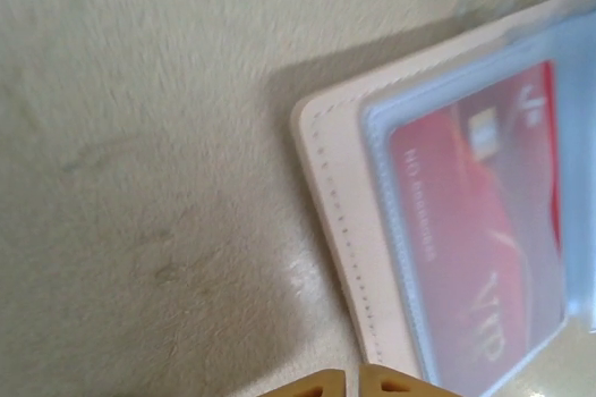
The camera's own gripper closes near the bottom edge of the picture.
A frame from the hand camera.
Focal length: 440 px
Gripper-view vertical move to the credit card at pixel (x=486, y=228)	Up.
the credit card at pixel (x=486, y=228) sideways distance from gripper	0.035 metres right.
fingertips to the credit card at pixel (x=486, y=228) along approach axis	0.032 metres.
